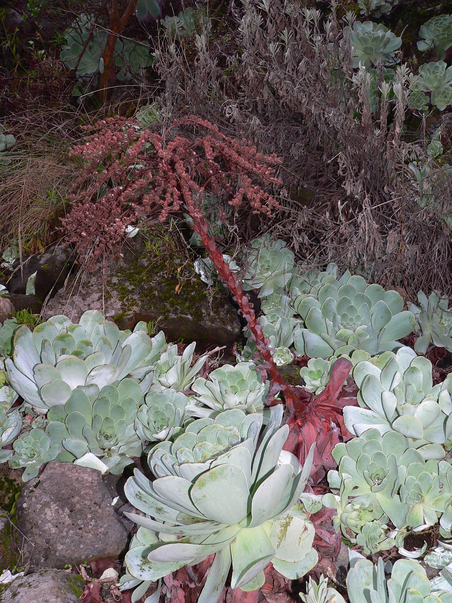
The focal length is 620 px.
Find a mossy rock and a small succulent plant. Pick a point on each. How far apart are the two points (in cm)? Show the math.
Mossy rock: pixel (152, 298), depth ≈ 162.4 cm
Small succulent plant: pixel (228, 516), depth ≈ 94.0 cm
Gap across the image ≈ 38.6 cm
Depth gap = 162.4 - 94.0 = 68.4 cm
Distance = √(gap across the image² + depth gap²) = √(38.6² + 68.4²) = 78.5 cm
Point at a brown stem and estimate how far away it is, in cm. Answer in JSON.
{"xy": [250, 318], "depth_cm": 103.8}
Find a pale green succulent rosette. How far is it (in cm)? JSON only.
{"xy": [74, 359], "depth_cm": 119.0}
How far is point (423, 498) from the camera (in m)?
1.07
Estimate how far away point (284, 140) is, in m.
1.60
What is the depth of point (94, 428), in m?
1.18
